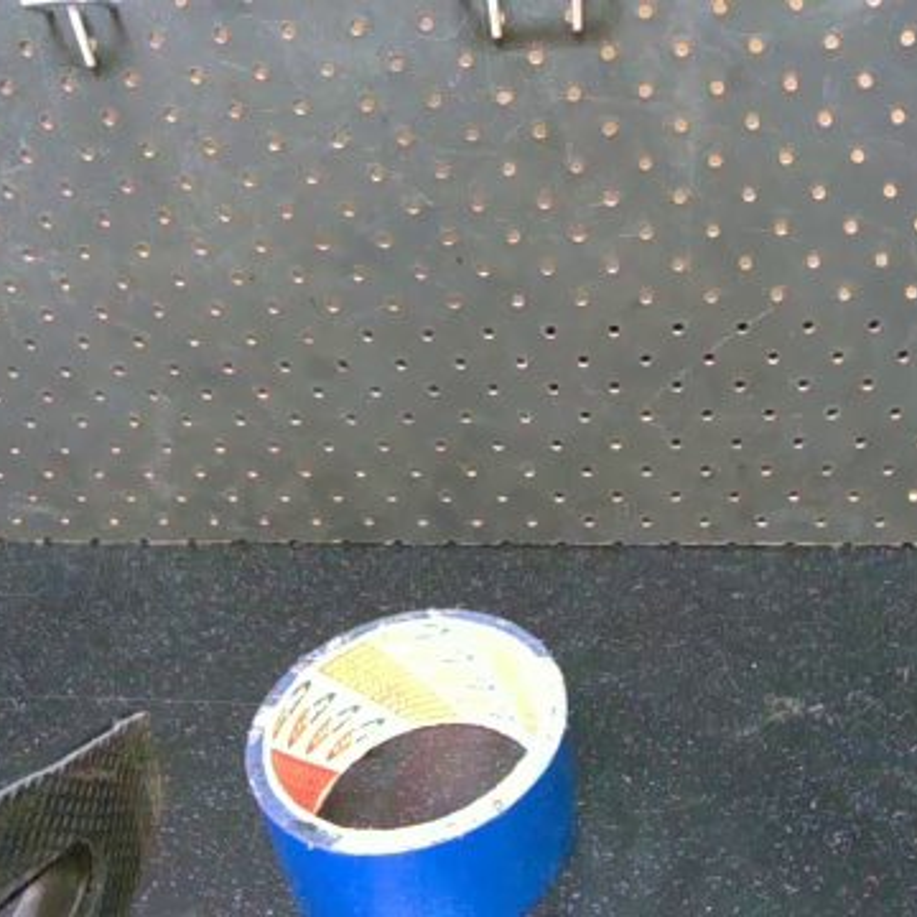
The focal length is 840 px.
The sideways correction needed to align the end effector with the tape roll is 5.4 cm to the left.
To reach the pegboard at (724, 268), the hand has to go right.
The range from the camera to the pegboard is 32.0 cm.
